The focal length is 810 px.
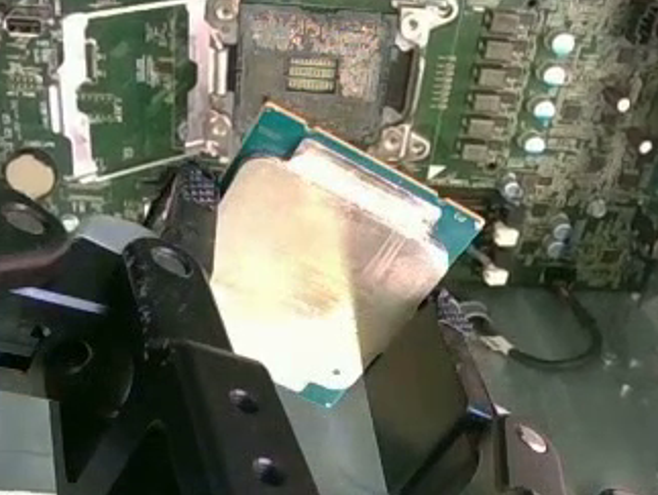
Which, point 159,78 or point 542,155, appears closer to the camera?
point 159,78

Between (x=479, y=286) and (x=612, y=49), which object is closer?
(x=612, y=49)

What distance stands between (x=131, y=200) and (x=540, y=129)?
172mm

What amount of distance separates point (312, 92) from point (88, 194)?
0.10m

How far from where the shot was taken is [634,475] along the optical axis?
0.28 m

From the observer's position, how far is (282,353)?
0.15m

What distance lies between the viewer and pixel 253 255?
138 millimetres

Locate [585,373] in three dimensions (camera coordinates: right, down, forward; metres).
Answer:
(0.102, 0.051, 0.330)

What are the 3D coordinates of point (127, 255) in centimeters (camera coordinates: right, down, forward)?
(-2.8, 0.1, 11.0)

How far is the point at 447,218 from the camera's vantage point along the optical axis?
14.3 cm

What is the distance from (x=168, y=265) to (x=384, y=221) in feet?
0.13

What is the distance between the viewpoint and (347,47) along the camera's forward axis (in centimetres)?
31.5

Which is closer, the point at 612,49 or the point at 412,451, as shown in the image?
the point at 412,451

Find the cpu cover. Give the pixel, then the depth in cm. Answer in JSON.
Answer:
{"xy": [133, 76], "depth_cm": 31.8}

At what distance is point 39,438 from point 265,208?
159 mm

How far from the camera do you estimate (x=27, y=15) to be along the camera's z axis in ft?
0.97

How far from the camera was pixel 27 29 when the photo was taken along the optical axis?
29.5 cm

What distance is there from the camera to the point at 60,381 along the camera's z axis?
0.11 metres
